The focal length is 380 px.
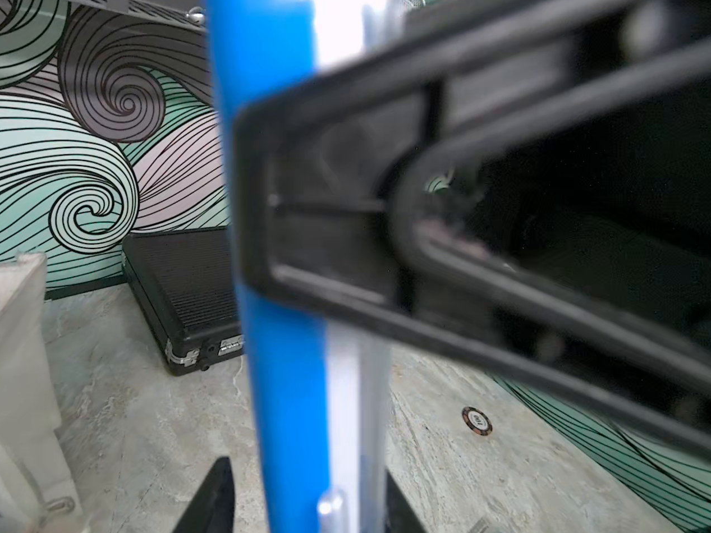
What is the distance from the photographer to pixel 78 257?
0.459 metres

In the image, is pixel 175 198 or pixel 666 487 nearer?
pixel 175 198

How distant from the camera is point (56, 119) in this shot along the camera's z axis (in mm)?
369

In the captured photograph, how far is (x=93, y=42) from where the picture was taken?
0.361 meters

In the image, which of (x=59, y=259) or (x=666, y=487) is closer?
(x=59, y=259)

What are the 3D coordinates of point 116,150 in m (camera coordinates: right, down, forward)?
(-0.306, -0.139, 0.436)

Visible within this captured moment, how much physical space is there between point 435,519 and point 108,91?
0.569m

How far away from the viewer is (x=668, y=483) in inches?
23.72

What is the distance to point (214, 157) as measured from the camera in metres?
0.554

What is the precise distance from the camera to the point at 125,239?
0.471m

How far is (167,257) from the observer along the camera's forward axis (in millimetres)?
471

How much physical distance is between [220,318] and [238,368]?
7.0 cm

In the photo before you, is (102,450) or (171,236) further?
(171,236)

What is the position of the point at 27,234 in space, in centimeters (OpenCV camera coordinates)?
(-39.6, -3.6, 39.9)

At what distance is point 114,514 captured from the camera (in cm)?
29.4

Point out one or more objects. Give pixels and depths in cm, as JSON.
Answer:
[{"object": "poker chip", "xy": [477, 419], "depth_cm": 55.4}, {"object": "black hard case", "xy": [185, 292], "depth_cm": 43.4}]

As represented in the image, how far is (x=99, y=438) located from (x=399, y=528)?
1.235ft

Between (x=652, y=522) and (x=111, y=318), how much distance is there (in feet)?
2.319
